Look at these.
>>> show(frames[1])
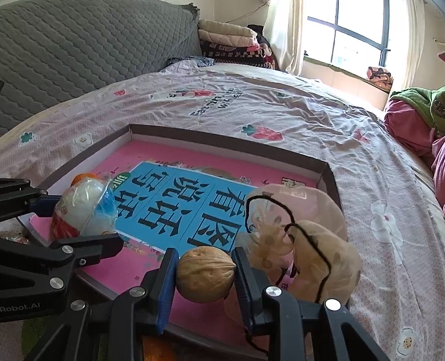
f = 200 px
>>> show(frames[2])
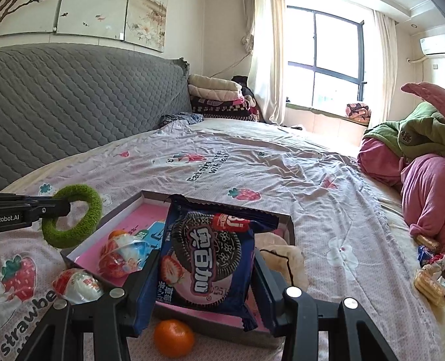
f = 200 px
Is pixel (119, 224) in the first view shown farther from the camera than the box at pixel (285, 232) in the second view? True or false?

False.

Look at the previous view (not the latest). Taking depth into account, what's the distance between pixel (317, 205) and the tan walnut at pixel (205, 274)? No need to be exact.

3 inches.

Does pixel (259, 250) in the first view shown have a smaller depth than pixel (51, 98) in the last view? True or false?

True.

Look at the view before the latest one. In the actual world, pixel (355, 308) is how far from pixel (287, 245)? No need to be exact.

4 inches.

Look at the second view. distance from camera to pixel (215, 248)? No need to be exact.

4 inches.

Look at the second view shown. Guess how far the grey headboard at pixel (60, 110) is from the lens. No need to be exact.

24 inches.

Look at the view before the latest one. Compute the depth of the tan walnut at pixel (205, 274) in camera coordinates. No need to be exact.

4 inches.

